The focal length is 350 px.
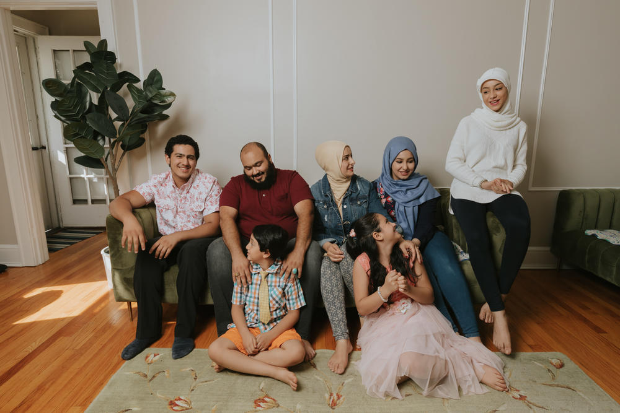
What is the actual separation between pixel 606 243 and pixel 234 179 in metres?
2.49

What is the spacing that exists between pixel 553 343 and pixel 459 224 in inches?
30.4

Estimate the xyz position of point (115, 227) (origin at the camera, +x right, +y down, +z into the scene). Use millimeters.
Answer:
(-1081, 117, 1926)

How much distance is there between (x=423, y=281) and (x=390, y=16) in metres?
1.99

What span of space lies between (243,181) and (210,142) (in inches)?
33.8

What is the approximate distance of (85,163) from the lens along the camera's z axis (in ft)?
8.43

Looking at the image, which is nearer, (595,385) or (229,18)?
(595,385)

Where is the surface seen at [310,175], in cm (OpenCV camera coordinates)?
(1, -25, 279)

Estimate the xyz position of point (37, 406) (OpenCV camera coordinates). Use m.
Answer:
(-1.11, 0.81, 1.41)

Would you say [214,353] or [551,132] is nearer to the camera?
[214,353]

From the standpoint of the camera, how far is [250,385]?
1514mm

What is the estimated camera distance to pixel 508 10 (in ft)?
8.40

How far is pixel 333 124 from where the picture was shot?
2.71 m

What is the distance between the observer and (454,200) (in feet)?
6.91

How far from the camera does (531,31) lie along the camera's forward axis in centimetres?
259

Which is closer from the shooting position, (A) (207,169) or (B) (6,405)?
(B) (6,405)

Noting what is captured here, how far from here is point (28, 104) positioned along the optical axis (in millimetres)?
3834

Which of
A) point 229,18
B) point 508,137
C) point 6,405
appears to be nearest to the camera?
point 6,405

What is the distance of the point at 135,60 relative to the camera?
8.67 feet

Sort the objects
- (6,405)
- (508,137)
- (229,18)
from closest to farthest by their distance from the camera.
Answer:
(6,405) < (508,137) < (229,18)

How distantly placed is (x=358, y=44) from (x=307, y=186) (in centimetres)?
128

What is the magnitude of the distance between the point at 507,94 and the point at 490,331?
4.51ft

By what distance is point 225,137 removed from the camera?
9.00 feet
